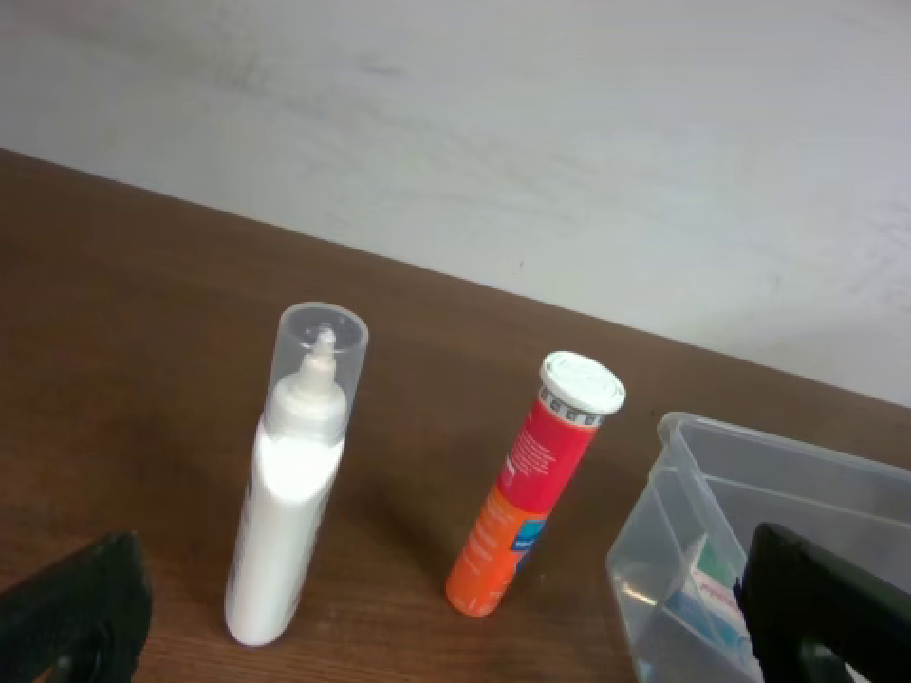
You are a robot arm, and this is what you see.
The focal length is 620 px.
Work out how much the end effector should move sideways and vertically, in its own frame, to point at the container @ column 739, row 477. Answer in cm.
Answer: 15.3 cm right, 13.6 cm down
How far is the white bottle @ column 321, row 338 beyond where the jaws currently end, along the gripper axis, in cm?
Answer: About 10.9 cm
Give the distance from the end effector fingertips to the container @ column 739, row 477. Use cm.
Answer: About 28.1 cm
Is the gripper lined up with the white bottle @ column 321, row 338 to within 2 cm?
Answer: No
